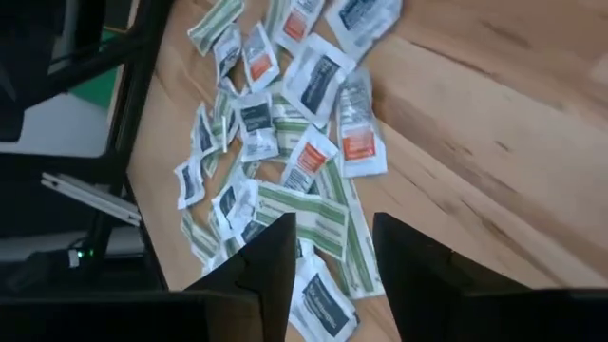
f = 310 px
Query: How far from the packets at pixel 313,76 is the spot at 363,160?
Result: 72 mm
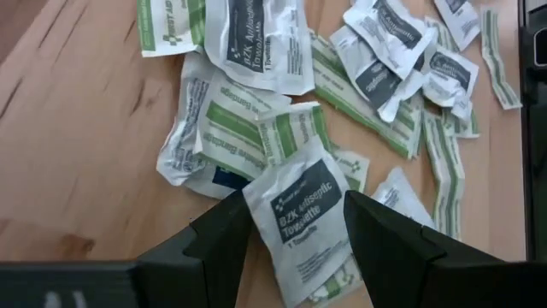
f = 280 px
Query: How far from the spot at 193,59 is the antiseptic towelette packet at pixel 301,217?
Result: 74 mm
